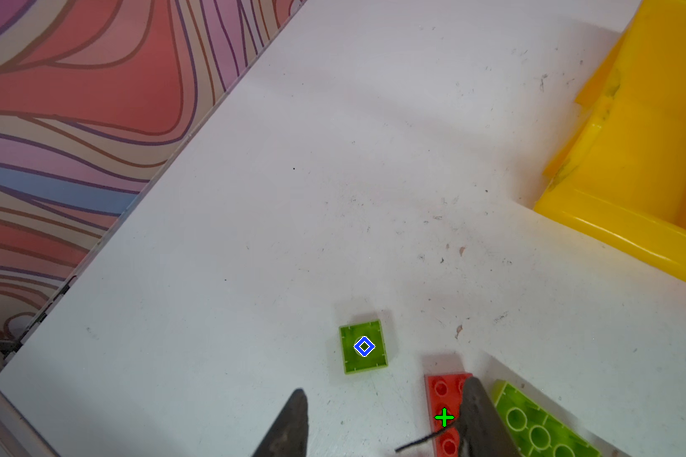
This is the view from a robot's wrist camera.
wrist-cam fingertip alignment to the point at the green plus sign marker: Right by 59 mm / down by 95 mm.
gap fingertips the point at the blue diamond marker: 116 mm.
